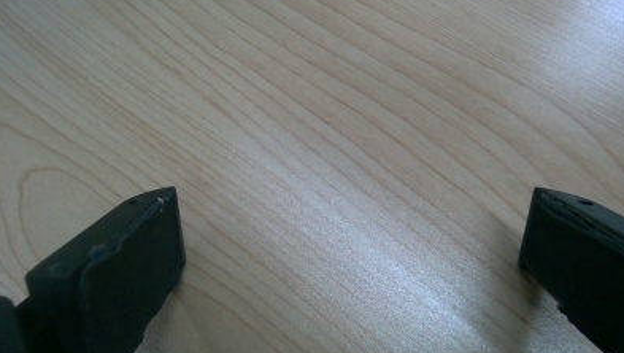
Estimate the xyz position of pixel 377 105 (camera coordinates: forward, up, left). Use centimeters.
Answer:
(12.0, 2.5, -2.3)

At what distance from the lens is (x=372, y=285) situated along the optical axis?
9.3cm

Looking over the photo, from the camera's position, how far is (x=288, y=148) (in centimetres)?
11.4

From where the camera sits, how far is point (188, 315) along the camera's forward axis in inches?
3.59

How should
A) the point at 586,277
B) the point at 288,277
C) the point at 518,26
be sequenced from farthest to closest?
the point at 518,26, the point at 288,277, the point at 586,277

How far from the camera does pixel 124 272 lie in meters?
0.062

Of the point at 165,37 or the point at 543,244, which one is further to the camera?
the point at 165,37

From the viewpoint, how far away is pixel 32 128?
0.395ft

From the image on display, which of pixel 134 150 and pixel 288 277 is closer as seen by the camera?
pixel 288 277

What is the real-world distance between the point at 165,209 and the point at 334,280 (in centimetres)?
4.7

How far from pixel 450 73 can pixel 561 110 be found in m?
0.040

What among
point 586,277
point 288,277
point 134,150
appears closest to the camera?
point 586,277

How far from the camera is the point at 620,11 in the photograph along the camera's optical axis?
0.139 meters

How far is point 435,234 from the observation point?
0.099 metres

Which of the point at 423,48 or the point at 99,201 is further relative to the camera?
the point at 423,48

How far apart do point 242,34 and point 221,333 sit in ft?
0.358

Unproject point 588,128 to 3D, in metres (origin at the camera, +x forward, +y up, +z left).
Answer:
(0.114, 0.016, -0.094)

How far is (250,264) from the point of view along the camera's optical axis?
9.7 cm

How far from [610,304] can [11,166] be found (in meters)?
0.162

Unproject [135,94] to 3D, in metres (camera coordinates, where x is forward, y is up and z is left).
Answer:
(0.126, 0.030, 0.064)

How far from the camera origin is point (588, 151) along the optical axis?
0.110 metres

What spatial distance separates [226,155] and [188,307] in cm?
4.7
